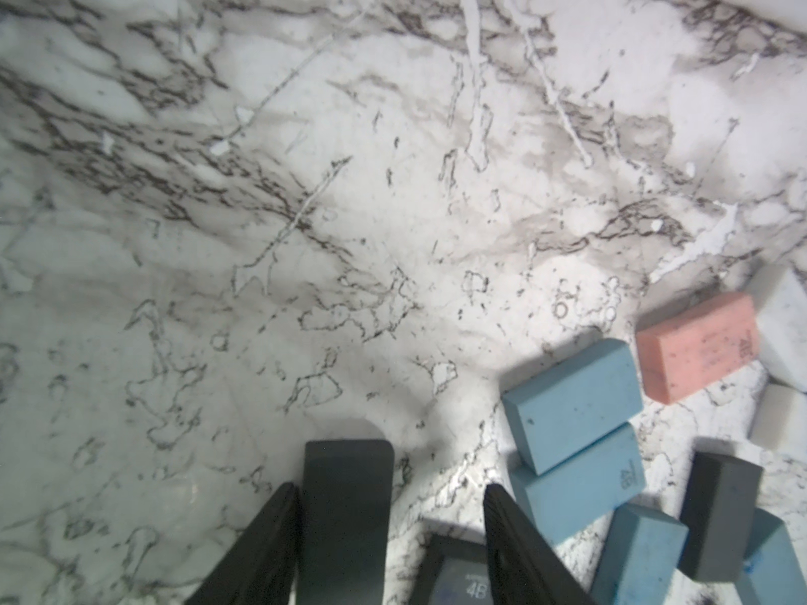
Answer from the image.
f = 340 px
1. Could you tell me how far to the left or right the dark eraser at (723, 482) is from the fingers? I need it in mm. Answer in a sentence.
Measured left/right from the fingertips, the dark eraser at (723, 482) sits 120 millimetres right.
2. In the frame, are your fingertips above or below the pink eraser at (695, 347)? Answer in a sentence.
In the frame, the fingertips are below the pink eraser at (695, 347).
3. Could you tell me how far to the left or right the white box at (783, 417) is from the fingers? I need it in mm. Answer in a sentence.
Measured left/right from the fingertips, the white box at (783, 417) sits 148 millimetres right.
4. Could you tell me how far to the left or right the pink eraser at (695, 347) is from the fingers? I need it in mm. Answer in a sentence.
Measured left/right from the fingertips, the pink eraser at (695, 347) sits 103 millimetres right.
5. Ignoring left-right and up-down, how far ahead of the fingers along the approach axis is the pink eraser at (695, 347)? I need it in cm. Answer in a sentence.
Looking down the gripper's axis, the fingertips are behind the pink eraser at (695, 347) by 3.3 centimetres.
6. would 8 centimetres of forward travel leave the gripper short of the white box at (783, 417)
Nope.
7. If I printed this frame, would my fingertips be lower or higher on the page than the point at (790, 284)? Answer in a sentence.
The fingertips are lower in the frame.
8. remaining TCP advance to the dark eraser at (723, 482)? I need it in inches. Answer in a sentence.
Only counting the approach direction, the dark eraser at (723, 482) is forward of the fingertip plane by 0.7 inches.
